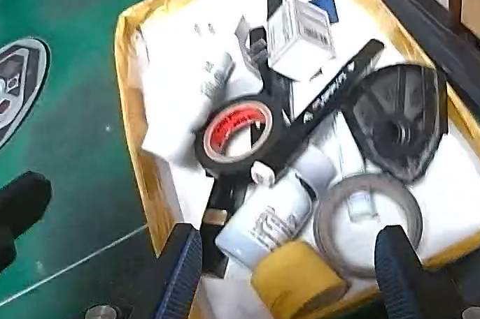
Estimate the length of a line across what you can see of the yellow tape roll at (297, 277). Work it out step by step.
Real size ≈ 3.9 cm
Edges: (264, 304), (329, 265)
Apparent size = √((329 − 264)² + (304 − 265)²) = 76 px
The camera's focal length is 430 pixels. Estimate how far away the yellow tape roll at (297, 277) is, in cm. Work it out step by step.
Distance = focal length × real size / apparent size = 430 × 3.9 / 76 = 22.1 cm
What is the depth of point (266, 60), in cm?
31.0
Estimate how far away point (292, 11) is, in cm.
30.5
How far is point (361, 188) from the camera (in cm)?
24.8
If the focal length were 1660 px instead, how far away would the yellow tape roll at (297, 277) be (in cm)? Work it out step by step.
Distance = focal length × real size / apparent size = 1660 × 3.9 / 76 = 85.2 cm
